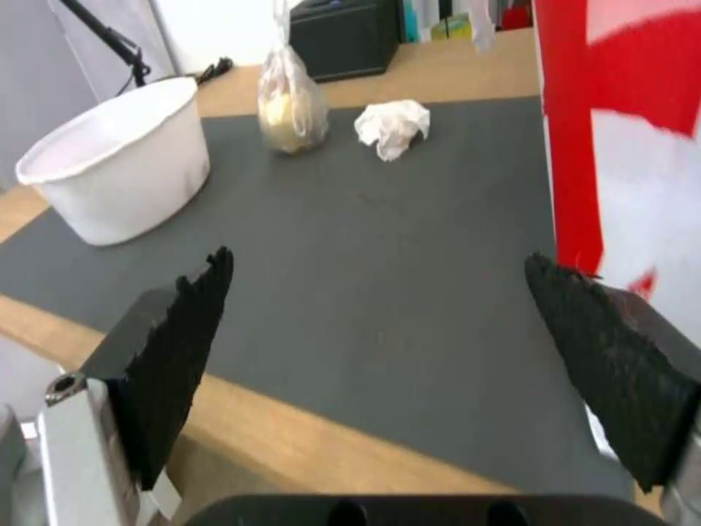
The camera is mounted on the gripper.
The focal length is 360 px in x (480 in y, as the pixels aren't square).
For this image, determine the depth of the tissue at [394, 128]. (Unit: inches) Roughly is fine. 17
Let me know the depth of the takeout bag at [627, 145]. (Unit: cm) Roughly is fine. 14
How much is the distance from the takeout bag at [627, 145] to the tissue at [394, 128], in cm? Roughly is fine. 30
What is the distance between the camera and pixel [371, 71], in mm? 645
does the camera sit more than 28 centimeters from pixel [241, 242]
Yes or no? Yes.
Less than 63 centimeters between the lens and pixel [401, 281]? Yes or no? Yes.
